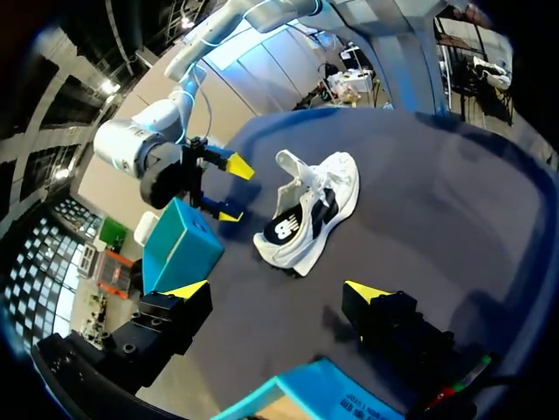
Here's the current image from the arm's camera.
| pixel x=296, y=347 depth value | 0.3 m |
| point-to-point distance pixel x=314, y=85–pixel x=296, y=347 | 3.1 m |
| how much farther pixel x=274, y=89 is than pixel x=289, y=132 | 1.4 m |
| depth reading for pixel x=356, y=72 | 1.8 m |
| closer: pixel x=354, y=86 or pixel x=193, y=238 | pixel x=193, y=238 |
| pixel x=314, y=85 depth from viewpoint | 2.4 m |
